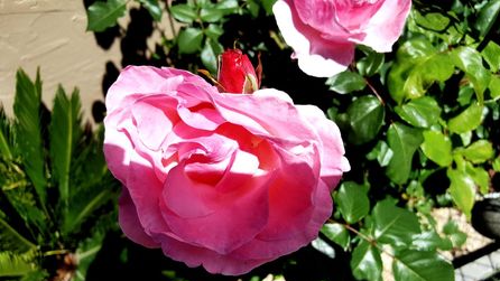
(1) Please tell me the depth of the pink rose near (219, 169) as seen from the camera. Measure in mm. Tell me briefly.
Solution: Somewhere near 291 mm.
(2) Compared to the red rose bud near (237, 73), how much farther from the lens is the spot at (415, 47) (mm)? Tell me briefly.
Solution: 164 mm, approximately.
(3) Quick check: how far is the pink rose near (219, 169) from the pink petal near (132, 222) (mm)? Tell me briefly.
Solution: approx 60 mm
